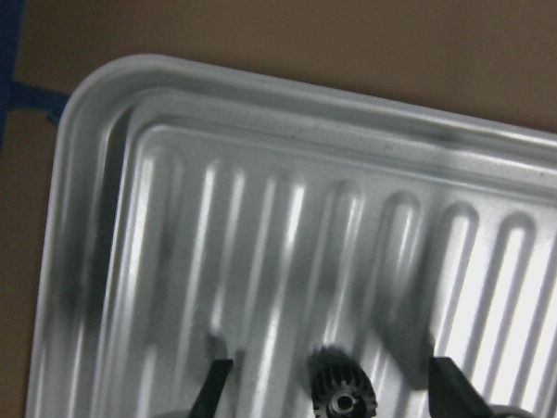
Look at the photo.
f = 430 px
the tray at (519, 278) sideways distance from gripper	66 millimeters right.
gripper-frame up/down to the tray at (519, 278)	38 millimeters up.
